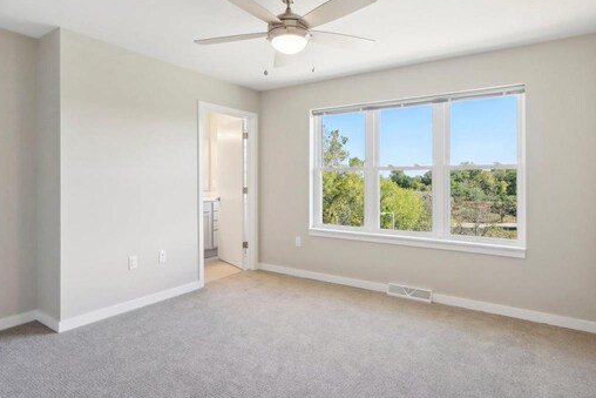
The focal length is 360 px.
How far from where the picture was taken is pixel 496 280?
3.31 meters

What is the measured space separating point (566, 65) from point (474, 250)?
1754mm

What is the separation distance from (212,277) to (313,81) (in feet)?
8.85

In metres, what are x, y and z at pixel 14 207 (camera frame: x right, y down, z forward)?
(-2.33, 0.06, 3.03)

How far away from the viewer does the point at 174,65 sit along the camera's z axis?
3727mm

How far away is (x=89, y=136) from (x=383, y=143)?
2893mm

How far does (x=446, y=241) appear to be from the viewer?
3.56 m

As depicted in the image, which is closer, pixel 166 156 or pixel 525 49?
pixel 525 49

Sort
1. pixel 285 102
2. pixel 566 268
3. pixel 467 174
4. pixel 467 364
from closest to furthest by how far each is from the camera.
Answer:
pixel 467 364 < pixel 566 268 < pixel 467 174 < pixel 285 102

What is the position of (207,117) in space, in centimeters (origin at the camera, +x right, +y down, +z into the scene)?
(-160, -144, 637)

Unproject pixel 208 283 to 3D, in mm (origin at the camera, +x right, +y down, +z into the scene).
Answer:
(-1038, 971, 4282)

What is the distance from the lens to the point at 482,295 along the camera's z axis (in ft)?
11.1

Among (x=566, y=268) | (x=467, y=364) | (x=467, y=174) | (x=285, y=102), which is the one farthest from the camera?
(x=285, y=102)

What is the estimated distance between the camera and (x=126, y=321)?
3.19m

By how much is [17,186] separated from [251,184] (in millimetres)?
2478

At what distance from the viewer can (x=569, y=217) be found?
2.97 m

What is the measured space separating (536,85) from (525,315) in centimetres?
200

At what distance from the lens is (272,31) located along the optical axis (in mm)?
2080

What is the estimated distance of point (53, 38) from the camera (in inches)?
115

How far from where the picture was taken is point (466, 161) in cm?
353

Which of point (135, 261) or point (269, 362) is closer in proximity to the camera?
point (269, 362)

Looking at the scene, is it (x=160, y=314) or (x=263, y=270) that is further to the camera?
(x=263, y=270)

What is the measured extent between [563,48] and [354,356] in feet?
9.75
